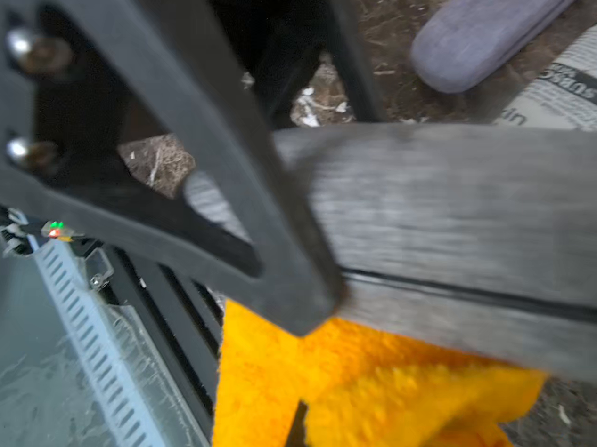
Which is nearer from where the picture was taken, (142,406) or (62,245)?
(142,406)

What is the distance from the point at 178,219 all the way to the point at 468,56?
23.2 cm

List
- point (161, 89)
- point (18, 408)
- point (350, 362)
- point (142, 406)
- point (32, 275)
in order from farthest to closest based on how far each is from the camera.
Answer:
point (32, 275) > point (18, 408) > point (142, 406) > point (350, 362) > point (161, 89)

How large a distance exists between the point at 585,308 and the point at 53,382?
1.351ft

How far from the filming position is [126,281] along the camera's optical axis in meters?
0.325

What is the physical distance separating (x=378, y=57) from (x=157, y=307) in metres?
0.294

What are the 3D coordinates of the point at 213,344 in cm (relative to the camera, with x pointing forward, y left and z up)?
(28.1, 7.0, -9.6)

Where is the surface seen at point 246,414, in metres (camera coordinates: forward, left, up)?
(0.108, 0.016, -0.059)

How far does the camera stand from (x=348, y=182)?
59 millimetres

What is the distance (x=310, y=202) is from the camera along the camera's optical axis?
2.43 inches

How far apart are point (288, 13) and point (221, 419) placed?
13.6 centimetres

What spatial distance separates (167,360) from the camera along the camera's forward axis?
288 mm

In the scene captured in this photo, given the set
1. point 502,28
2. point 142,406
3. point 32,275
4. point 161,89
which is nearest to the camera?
point 161,89

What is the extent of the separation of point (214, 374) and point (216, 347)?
19 mm

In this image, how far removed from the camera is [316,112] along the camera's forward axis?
289mm

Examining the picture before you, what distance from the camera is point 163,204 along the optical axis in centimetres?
7.5

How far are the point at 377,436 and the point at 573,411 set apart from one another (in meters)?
0.206

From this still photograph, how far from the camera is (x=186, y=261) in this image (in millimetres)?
70

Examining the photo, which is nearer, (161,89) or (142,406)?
(161,89)

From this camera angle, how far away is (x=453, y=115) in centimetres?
24.2

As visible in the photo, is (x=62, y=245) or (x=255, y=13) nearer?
(x=255, y=13)

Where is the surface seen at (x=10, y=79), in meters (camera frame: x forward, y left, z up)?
(0.058, 0.046, 0.022)

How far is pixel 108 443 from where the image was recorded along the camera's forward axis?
0.291 meters
